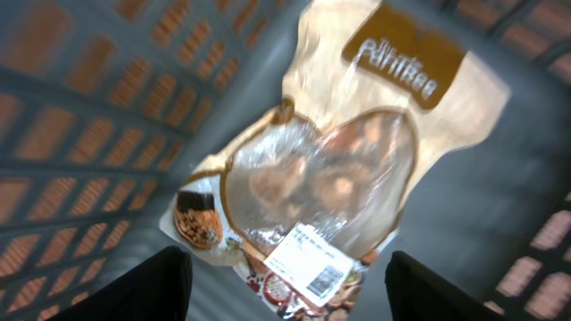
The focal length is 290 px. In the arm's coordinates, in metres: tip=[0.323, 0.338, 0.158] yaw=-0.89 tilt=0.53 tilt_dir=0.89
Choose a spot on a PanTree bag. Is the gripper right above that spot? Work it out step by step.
PanTree bag: pixel (284, 210)
Going straight down, the gripper lands at: (303, 221)
Offset right in the image ≈ -0.013 m
Offset up in the image ≈ 0.006 m
Image right, in the arm's axes = (cos(yaw), sin(yaw)) = (cos(-0.89), sin(-0.89)) = (0.629, -0.777)
Image up, in the arm's axes = (-sin(yaw), cos(yaw)) = (0.777, 0.629)
Move = offset right * image right + offset up * image up = -0.013 * (0.629, -0.777) + 0.006 * (0.777, 0.629) = (-0.004, 0.014) m
Goal = tip + move = (0.323, 0.338) + (-0.004, 0.014) = (0.319, 0.352) m
Distance to move = sqrt((-0.004)^2 + 0.014^2) = 0.015 m
Lined up (within 0.02 m)? 0.015 < 0.02, so yes
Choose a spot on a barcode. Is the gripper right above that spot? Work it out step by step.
Barcode: pixel (324, 283)
Going straight down, the gripper lands at: (303, 221)
Offset right in the image ≈ 0.014 m
Offset up in the image ≈ -0.041 m
Image right, in the arm's axes = (cos(yaw), sin(yaw)) = (cos(-0.89), sin(-0.89)) = (0.629, -0.777)
Image up, in the arm's axes = (-sin(yaw), cos(yaw)) = (0.777, 0.629)
Move = offset right * image right + offset up * image up = 0.014 * (0.629, -0.777) + (-0.041) * (0.777, 0.629) = (-0.023, -0.037) m
Goal = tip + move = (0.323, 0.338) + (-0.023, -0.037) = (0.300, 0.301) m
Distance to move = sqrt((-0.023)^2 + (-0.037)^2) = 0.044 m
Lined up (within 0.02 m)? 0.044 >= 0.02, so no
